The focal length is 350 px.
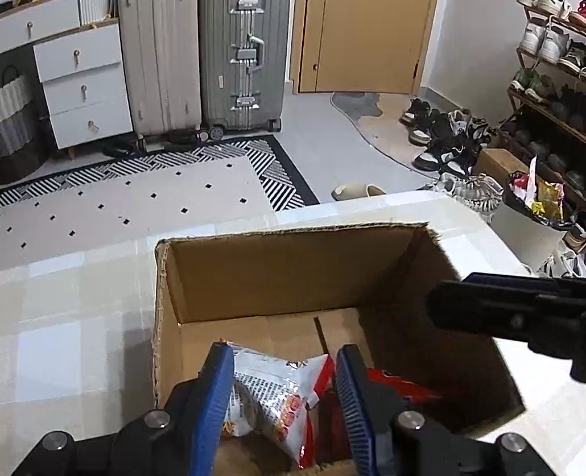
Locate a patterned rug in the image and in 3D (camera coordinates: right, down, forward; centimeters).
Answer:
[97, 214], at (-76.8, -10.7, 123.0)

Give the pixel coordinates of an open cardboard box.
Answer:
(296, 270)

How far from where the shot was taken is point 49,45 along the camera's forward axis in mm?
1012

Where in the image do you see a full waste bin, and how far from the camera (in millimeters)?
(529, 214), 949 millimeters

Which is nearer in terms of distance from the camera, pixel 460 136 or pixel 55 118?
pixel 55 118

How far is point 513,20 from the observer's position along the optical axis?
155.3 centimetres

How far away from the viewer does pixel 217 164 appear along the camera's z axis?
1537 millimetres

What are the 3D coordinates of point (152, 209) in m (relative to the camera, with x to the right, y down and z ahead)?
(-0.539, -0.116, 1.275)

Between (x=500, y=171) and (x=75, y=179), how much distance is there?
1.98 metres

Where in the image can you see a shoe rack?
[575, 77]

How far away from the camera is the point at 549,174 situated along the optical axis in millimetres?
1403

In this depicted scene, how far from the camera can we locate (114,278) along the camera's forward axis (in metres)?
0.34

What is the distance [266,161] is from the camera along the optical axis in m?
1.59

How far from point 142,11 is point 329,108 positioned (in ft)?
4.30

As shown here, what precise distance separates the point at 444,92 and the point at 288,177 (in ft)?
5.51

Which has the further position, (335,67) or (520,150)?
(335,67)

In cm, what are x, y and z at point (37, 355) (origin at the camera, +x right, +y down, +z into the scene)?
(-24.9, 10.9, 26.0)

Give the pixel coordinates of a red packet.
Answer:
(401, 387)

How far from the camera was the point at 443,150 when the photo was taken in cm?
173.5

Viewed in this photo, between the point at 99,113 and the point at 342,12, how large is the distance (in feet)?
5.27

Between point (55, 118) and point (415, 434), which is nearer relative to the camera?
point (415, 434)

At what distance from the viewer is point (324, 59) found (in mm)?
2143

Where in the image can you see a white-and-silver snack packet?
(279, 396)
